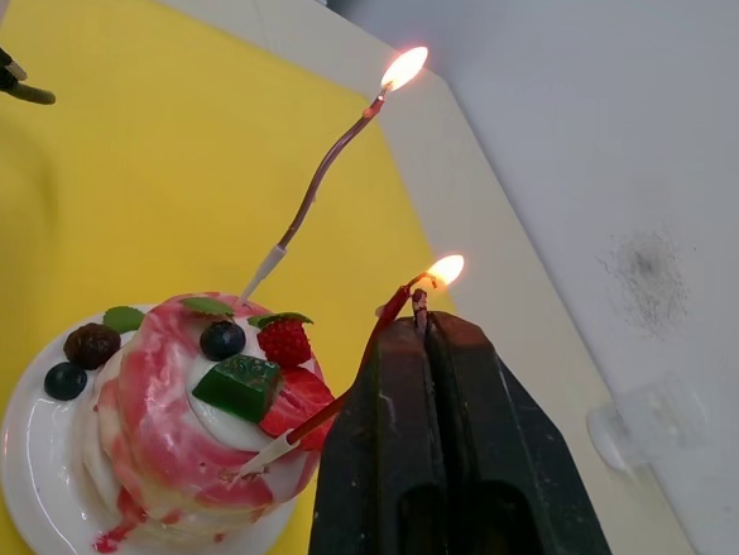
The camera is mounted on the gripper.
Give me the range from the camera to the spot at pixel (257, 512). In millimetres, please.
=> about 167 mm
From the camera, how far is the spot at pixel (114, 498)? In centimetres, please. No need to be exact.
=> about 17 cm
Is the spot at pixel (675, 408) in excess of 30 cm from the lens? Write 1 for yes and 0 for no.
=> 1
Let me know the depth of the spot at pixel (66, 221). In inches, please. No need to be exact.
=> about 10 in
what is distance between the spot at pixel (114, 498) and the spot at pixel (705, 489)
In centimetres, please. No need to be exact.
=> about 58 cm
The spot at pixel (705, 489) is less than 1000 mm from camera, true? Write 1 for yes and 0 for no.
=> 1
